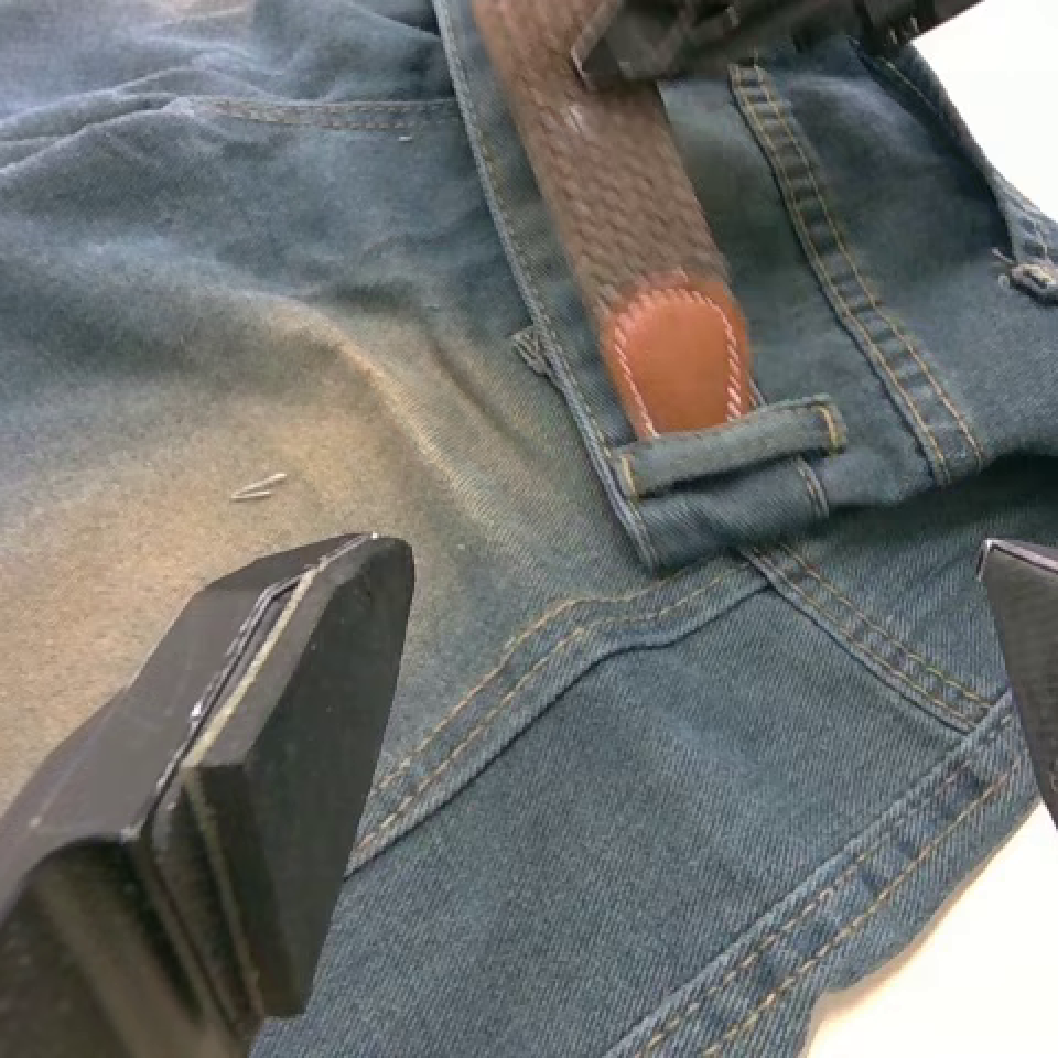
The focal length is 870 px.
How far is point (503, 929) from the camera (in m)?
0.153
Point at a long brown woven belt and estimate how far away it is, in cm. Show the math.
Pixel: (649, 270)
Edges: (556, 228), (686, 179)
Span in pixels = √((686 - 556)² + (228 - 179)²) = 139 px
True span ≈ 3.3 cm
Depth = focal length · true span / span in pixels = 870 · 3.3 / 139 = 20.7 cm
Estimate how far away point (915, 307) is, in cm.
21.9
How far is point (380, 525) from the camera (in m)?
0.193
